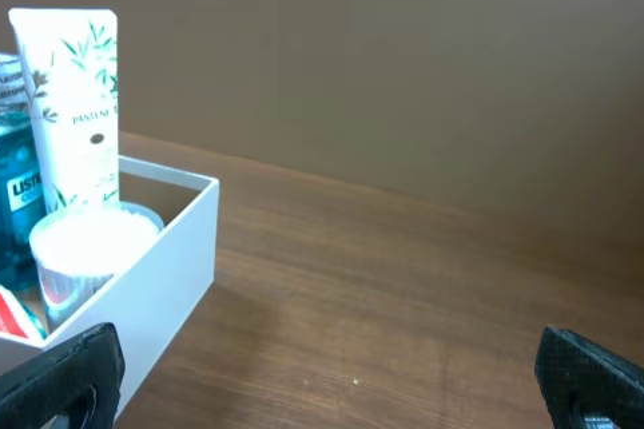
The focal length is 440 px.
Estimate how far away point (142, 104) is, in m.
0.633
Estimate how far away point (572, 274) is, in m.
0.512
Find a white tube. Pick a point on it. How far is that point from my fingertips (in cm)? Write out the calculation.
Where the fingertips would meet: at (339, 346), depth ≈ 9.5 cm
White tube: at (67, 36), depth ≈ 27.5 cm
Forward = object depth − fingertip depth = 27.5 − 9.5 = 18.0 cm
Right of the fingertips ≈ -17.5 cm
Down from the fingertips ≈ -13.1 cm
Total distance = √(forward² + right² + down²) = √(18.0² + (-17.5)² + (-13.1)²) = 28.3 cm
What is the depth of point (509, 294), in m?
0.452
